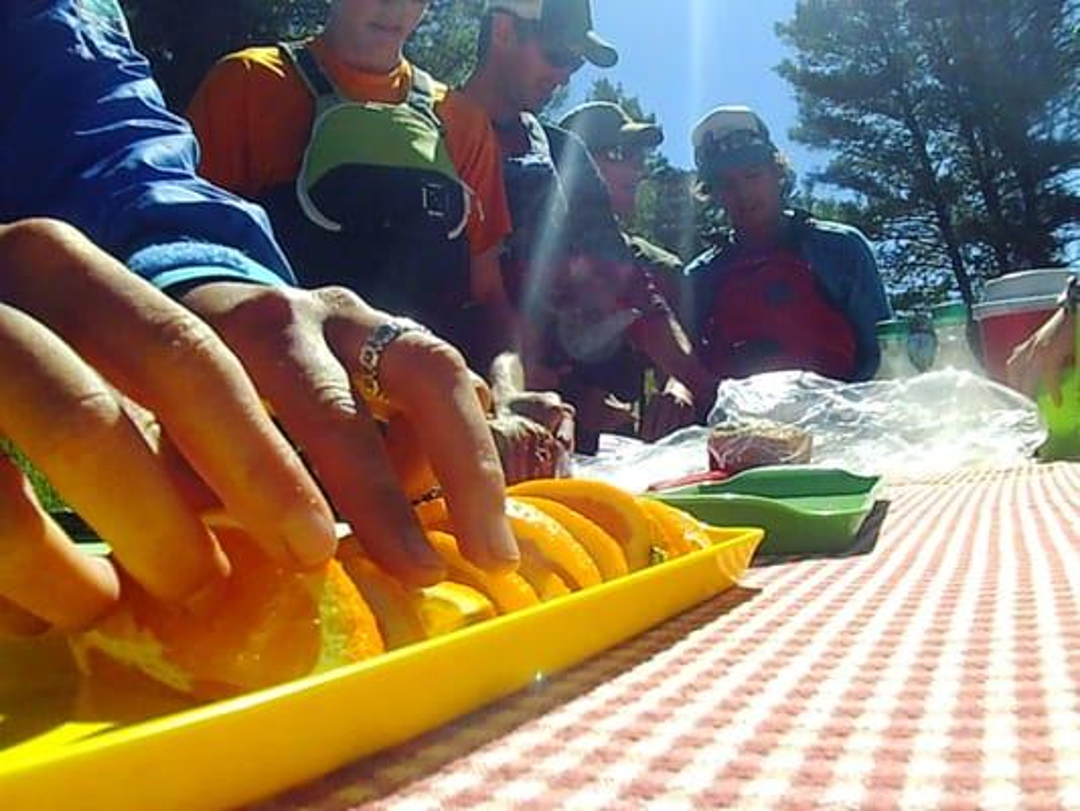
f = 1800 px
Question: The baseball cap at (610,126) is how far from the man wearing cap at (653,260) (meters)? Answer in a sentence.
Answer: I get 0.34 m.

